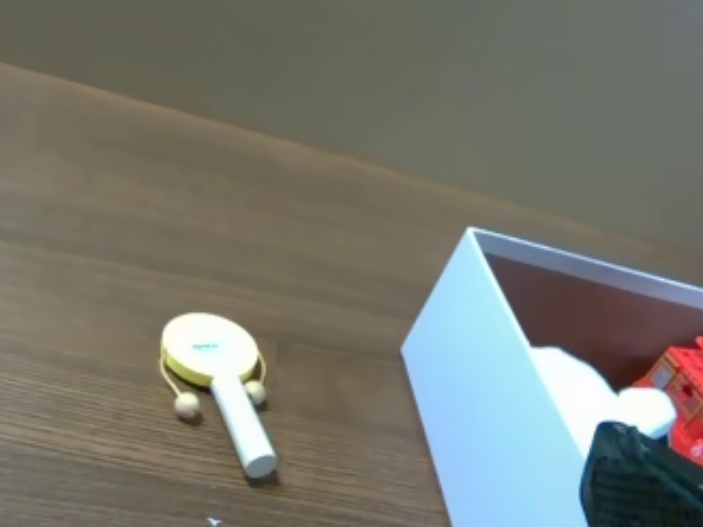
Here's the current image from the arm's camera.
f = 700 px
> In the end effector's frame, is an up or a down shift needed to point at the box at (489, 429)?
down
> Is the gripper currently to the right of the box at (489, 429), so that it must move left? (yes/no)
no
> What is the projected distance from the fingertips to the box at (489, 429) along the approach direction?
~159 millimeters
